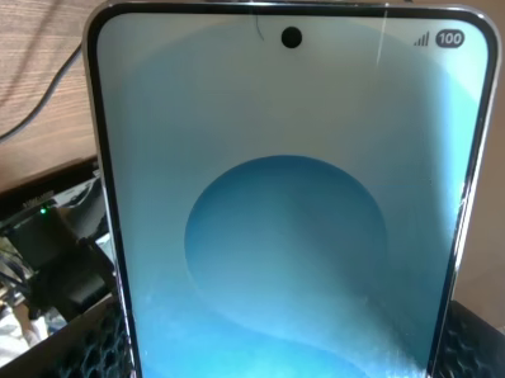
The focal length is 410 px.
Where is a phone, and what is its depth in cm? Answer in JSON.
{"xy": [291, 113], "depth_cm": 7.4}
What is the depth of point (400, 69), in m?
0.071
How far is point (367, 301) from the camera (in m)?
0.087
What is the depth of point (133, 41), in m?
0.068
